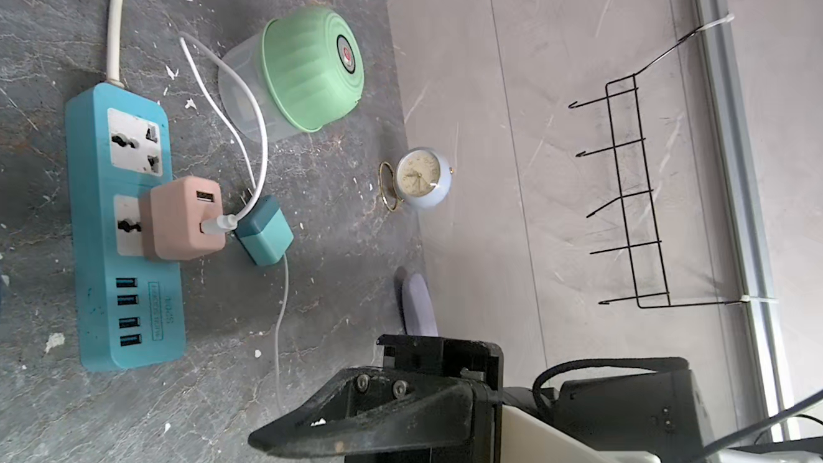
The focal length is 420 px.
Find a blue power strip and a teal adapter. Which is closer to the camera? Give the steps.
Blue power strip: pixel (119, 139), depth: about 25.2 cm
Teal adapter: pixel (264, 233), depth: about 35.7 cm
Compare the depths: 25.2 < 35.7
Closer: blue power strip
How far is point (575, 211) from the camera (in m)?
0.706
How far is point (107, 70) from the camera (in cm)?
27.4
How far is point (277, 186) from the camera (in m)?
0.423
